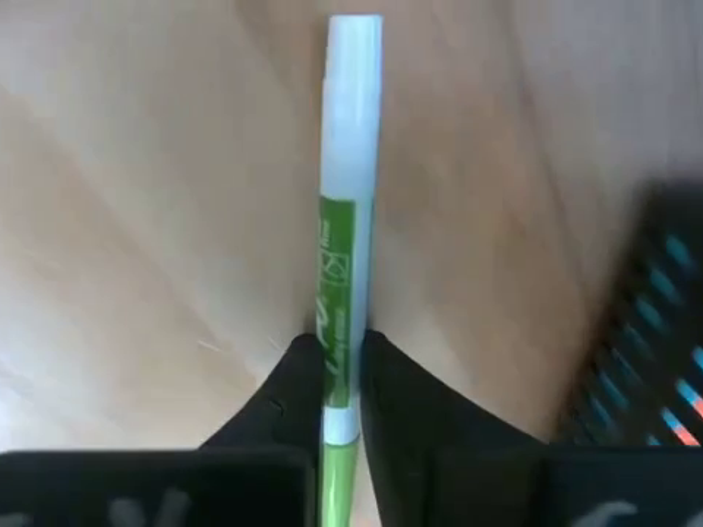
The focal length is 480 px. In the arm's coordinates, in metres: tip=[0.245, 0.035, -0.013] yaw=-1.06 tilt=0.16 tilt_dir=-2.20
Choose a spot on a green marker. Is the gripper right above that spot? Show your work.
Green marker: at (341, 278)
Where the gripper would land: (337, 338)
Error right in the image ≈ -0.002 m
Error up in the image ≈ 0.022 m
Image right, in the arm's axes = (cos(yaw), sin(yaw)) = (cos(-1.06), sin(-1.06)) = (0.489, -0.872)
Image up, in the arm's axes = (-sin(yaw), cos(yaw)) = (0.872, 0.489)
Move = error right × image right + error up × image up = -0.002 × (0.489, -0.872) + 0.022 × (0.872, 0.489) = (0.018, 0.013) m
Goal = tip + move = (0.245, 0.035) + (0.018, 0.013) = (0.263, 0.048) m
Distance to move = √(0.018² + 0.013²) = 0.022 m
Lined up (within 0.02 m)? 0.022 ≥ 0.02, so no
